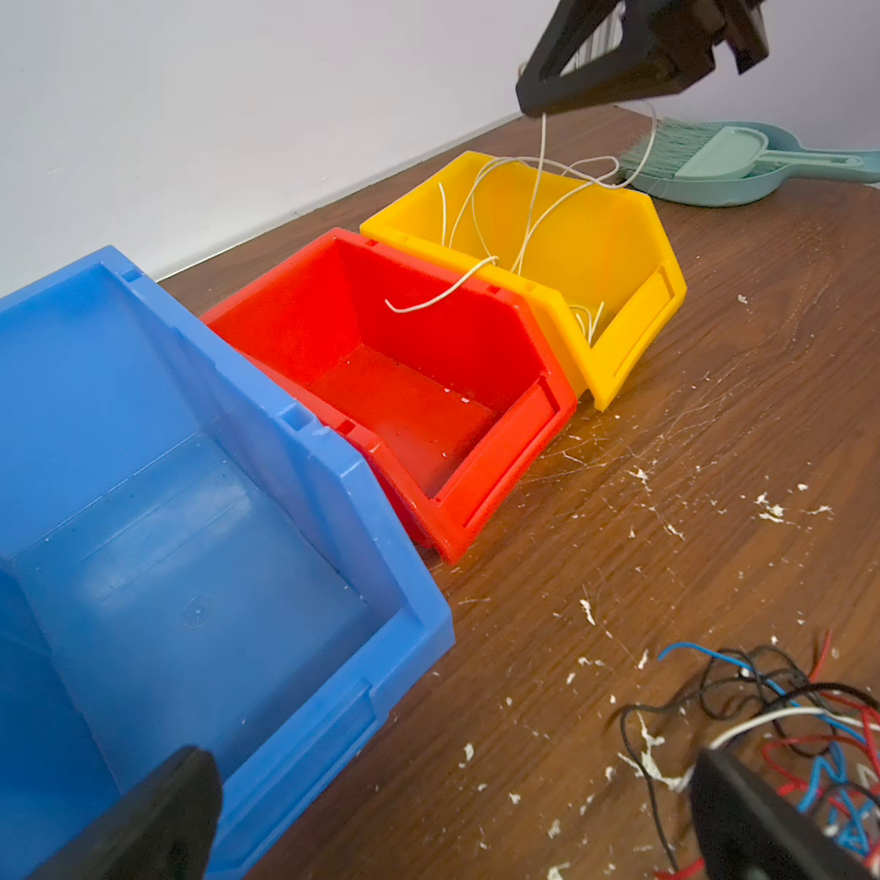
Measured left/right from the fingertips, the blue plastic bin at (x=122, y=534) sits 7.4 in left.
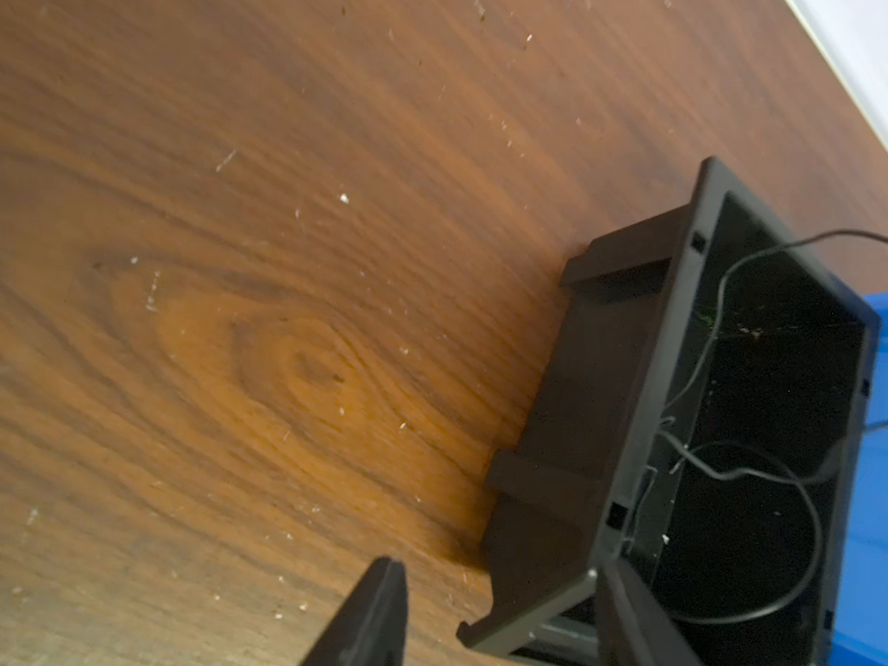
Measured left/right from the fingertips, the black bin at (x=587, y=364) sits 1.5 in right.
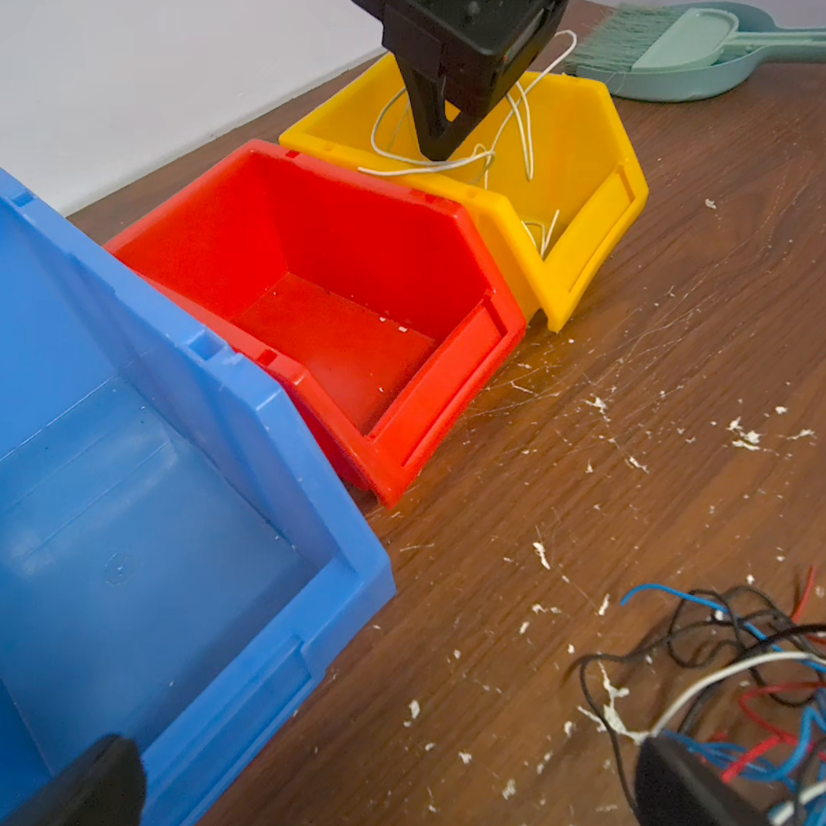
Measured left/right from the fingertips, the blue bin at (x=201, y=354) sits 2.3 in left.
